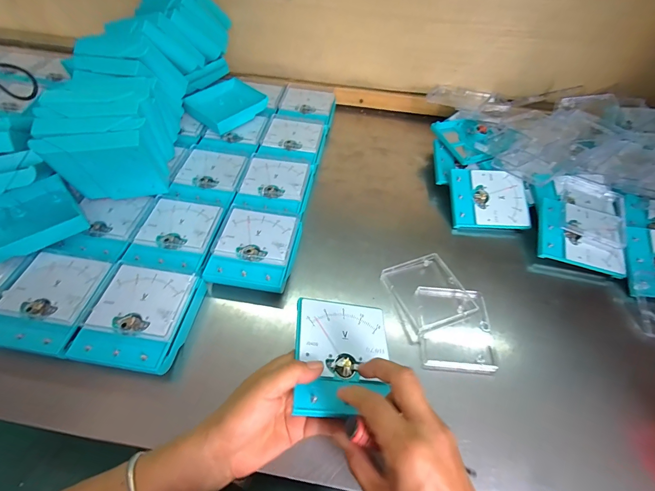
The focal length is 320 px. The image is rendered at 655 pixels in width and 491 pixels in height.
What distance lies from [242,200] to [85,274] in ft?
0.684

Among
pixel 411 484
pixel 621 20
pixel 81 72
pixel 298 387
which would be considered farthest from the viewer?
pixel 621 20

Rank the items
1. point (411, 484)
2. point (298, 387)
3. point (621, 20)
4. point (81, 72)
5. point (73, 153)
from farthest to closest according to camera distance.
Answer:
point (621, 20)
point (81, 72)
point (73, 153)
point (298, 387)
point (411, 484)

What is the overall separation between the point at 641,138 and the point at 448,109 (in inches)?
13.25

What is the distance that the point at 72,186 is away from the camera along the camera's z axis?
1.424 ft

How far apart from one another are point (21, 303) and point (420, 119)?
2.254ft

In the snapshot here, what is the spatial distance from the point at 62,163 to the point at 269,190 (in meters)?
0.246

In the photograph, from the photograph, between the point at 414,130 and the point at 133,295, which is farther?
the point at 414,130

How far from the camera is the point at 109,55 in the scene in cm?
44.2

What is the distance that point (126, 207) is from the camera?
0.441 meters

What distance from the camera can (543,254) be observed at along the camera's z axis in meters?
0.441

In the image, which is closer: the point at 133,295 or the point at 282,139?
the point at 133,295

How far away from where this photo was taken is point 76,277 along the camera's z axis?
37.2 centimetres

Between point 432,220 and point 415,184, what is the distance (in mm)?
87

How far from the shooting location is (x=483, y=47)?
1.930 feet

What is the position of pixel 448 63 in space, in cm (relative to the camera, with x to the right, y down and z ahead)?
(23.4, -35.0, 61.4)

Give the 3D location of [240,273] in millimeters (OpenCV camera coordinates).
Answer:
(-108, 34, 394)

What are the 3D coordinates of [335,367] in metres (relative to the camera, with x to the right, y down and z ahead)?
(0.007, 0.116, 0.303)

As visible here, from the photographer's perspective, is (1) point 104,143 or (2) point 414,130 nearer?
(1) point 104,143

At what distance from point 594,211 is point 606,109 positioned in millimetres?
236

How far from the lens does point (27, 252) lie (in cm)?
38.2

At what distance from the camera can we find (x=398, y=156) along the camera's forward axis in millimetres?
587

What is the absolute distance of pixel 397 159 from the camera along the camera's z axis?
0.583 metres
